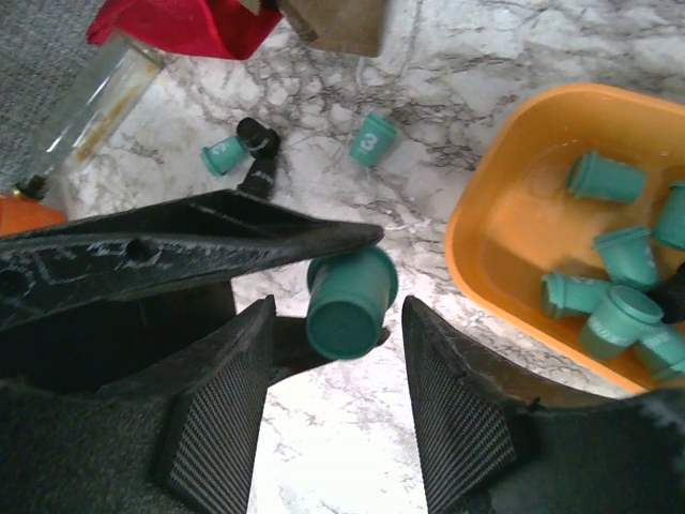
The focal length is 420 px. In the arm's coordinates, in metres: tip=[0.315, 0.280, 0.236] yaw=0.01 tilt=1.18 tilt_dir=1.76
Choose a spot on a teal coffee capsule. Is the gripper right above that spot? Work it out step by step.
Teal coffee capsule: at (352, 302)
Spot straight below the gripper: (328, 310)
Error right in the picture ≈ 0.015 m
Error up in the picture ≈ 0.000 m
Picture right, in the arm's axes = (cos(yaw), sin(yaw)) = (cos(0.01), sin(0.01)) = (1.000, 0.010)
Picture up, in the arm's axes = (-sin(yaw), cos(yaw)) = (-0.010, 1.000)
Move = error right · picture right + error up · picture up = 0.015 · (1.000, 0.010) + 0.000 · (-0.010, 1.000) = (0.015, 0.000) m
Goal = tip + move = (0.315, 0.280) + (0.015, 0.000) = (0.330, 0.280) m
Distance to move = √(0.015² + 0.000²) = 0.015 m
Lined up (within 0.02 m)? 0.015 < 0.02, so yes
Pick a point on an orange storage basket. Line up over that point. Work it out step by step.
Orange storage basket: at (503, 240)
Spot straight below the gripper: (328, 310)
Error right in the picture ≈ 0.051 m
Error up in the picture ≈ 0.079 m
Picture right, in the arm's axes = (cos(yaw), sin(yaw)) = (cos(0.01), sin(0.01)) = (1.000, 0.010)
Picture up, in the arm's axes = (-sin(yaw), cos(yaw)) = (-0.010, 1.000)
Move = error right · picture right + error up · picture up = 0.051 · (1.000, 0.010) + 0.079 · (-0.010, 1.000) = (0.050, 0.080) m
Goal = tip + move = (0.315, 0.280) + (0.050, 0.080) = (0.365, 0.360) m
Distance to move = √(0.050² + 0.080²) = 0.094 m
Lined up before the move (within 0.02 m)? 0.094 ≥ 0.02, so no
